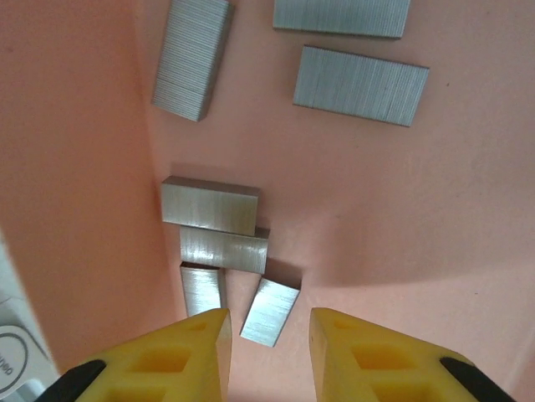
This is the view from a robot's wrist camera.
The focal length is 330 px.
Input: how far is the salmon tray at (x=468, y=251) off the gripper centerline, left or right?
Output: 2.2 inches to the right
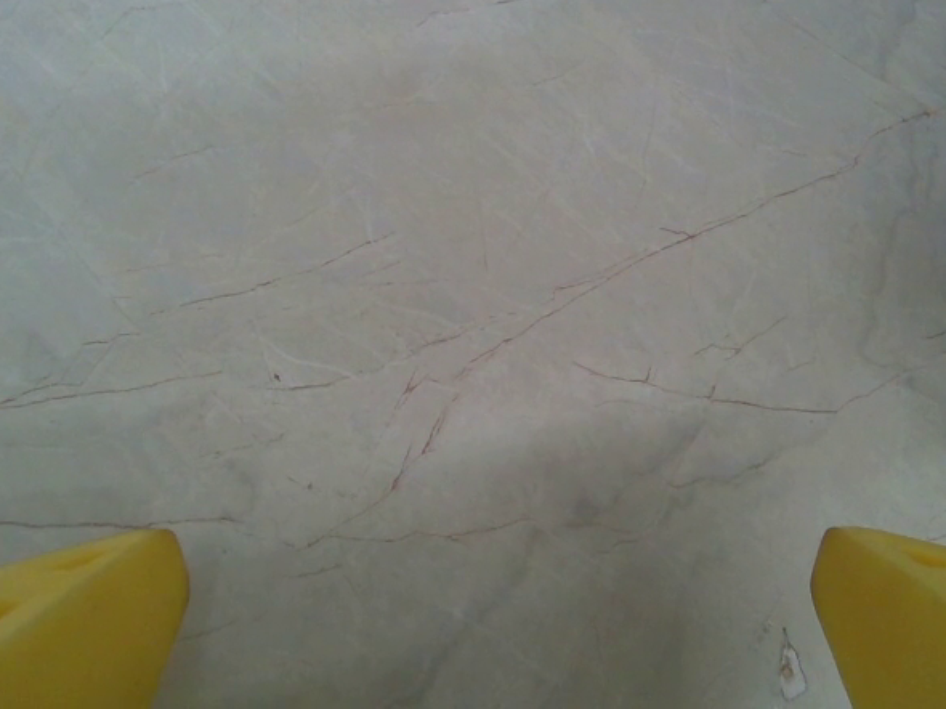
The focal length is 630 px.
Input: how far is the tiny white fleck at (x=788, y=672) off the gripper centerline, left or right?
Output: 2.1 inches to the right
